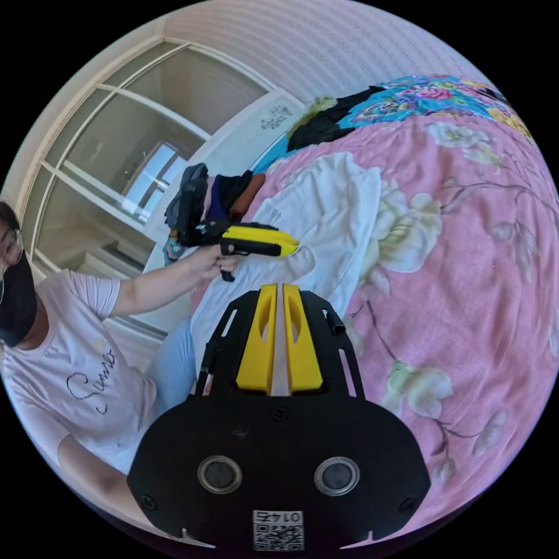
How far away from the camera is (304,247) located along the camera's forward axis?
221 mm

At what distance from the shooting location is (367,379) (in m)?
0.094

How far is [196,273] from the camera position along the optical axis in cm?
27.7

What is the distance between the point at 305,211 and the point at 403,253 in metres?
0.196

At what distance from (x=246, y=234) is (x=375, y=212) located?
0.553 ft

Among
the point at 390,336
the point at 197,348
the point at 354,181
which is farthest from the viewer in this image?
the point at 197,348

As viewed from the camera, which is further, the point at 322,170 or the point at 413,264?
the point at 322,170

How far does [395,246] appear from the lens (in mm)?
125

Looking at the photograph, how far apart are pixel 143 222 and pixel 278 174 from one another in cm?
109.4

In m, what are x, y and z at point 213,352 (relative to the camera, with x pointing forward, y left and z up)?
(0.070, 0.031, -0.031)

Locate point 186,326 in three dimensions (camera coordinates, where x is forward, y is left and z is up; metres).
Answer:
(0.559, 0.354, -0.153)

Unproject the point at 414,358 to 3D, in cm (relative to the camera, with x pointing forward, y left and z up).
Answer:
(7.8, -8.9, -4.7)

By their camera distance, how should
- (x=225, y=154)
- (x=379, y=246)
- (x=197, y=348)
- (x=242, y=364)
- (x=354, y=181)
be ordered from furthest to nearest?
(x=225, y=154) > (x=197, y=348) > (x=354, y=181) > (x=379, y=246) > (x=242, y=364)

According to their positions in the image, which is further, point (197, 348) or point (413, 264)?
point (197, 348)

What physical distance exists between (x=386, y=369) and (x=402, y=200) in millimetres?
170

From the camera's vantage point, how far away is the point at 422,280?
0.317 ft

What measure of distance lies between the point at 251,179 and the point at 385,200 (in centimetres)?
59.5

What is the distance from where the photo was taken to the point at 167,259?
0.700m

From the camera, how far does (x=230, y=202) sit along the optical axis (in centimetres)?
52.3

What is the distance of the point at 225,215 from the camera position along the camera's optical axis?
525 millimetres

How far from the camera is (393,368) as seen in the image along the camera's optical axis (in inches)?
3.36

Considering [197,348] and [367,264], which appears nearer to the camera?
[367,264]

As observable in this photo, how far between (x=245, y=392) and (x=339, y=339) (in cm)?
5.0
